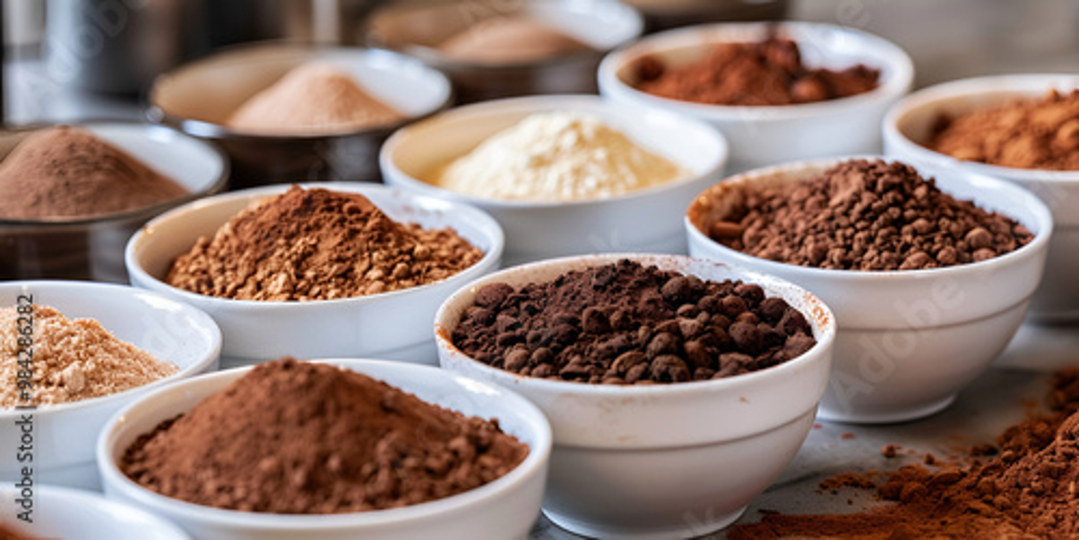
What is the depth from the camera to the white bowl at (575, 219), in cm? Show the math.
Edges: (383, 180), (728, 154)
Real size parallel to the image plane: about 11.5 cm
Size in the image = sqrt((728 - 383)^2 + (180 - 154)^2) = 346 px
Focal length: about 2850 px
Depth = focal length * real size / size in the image = 2850 * 11.5 / 346 = 94.7 cm
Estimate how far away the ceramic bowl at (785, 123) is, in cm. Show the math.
Edges: (599, 91), (914, 75)
Real size parallel to the image plane: about 11.2 cm
Size in the image = sqrt((914 - 599)^2 + (91 - 75)^2) = 315 px
Depth = focal length * real size / size in the image = 2850 * 11.2 / 315 = 101.3 cm
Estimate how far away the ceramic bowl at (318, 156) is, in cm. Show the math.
Edges: (148, 118), (448, 104)
Real size parallel to the image plane: about 11.3 cm
Size in the image = sqrt((448 - 148)^2 + (118 - 104)^2) = 300 px
Depth = focal length * real size / size in the image = 2850 * 11.3 / 300 = 107.4 cm
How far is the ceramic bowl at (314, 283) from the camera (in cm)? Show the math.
Edges: (124, 260), (500, 264)
Real size parallel to the image plane: about 11.1 cm
Size in the image = sqrt((500 - 124)^2 + (264 - 260)^2) = 376 px
Depth = focal length * real size / size in the image = 2850 * 11.1 / 376 = 84.1 cm
